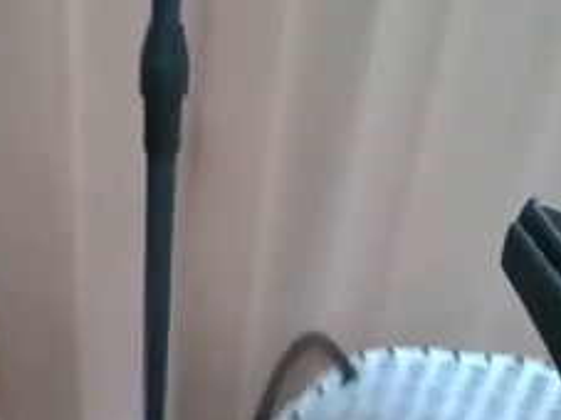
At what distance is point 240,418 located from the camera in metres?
1.109

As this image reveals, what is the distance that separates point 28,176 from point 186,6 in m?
0.241

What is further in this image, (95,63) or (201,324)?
(201,324)

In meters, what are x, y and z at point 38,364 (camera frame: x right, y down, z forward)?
(-0.306, 0.196, 0.969)

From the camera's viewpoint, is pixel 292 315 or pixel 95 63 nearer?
pixel 95 63

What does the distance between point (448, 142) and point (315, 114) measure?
174 mm

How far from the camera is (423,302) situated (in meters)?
0.931

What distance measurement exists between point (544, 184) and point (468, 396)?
10.82 inches

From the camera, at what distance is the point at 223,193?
2.870 feet

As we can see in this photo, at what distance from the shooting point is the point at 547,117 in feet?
3.141

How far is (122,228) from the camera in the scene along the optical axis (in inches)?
34.19

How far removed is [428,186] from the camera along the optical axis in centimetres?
96.8

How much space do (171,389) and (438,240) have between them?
15.28 inches

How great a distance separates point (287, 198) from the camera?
90.6cm

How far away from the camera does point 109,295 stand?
91.9cm

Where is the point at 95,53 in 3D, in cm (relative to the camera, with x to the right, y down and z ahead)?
(-17.5, -14.7, 74.3)

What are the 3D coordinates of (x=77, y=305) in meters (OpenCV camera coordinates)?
(-0.241, 0.114, 0.923)

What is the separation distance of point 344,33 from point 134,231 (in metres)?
0.301

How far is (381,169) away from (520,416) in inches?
12.15

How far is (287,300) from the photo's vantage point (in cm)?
99.9
